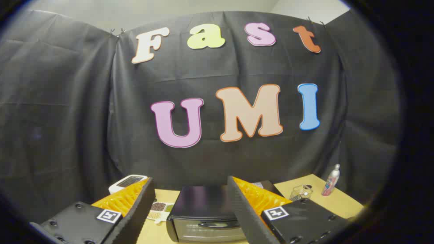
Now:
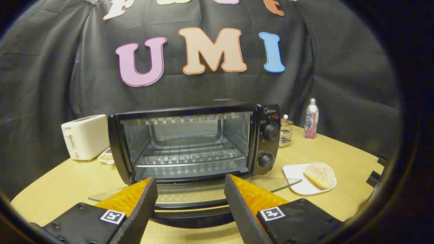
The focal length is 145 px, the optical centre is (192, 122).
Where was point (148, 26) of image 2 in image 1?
[182, 80]
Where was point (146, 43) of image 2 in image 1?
[182, 103]
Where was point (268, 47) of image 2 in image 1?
[305, 101]
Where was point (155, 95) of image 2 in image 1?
[193, 156]
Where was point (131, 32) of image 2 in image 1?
[165, 87]
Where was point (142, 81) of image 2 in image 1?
[180, 144]
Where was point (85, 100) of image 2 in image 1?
[124, 154]
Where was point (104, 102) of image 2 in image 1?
[144, 157]
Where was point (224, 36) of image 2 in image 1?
[263, 95]
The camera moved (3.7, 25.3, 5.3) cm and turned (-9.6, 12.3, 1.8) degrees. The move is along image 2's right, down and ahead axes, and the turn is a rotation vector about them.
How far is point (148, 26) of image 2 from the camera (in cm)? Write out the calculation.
In image 1: (182, 80)
Lens distortion: too large to triangulate
Estimated depth ≈ 62.5 cm
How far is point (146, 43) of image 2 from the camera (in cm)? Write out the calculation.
In image 1: (182, 103)
Lens distortion: too large to triangulate
Estimated depth ≈ 64.8 cm
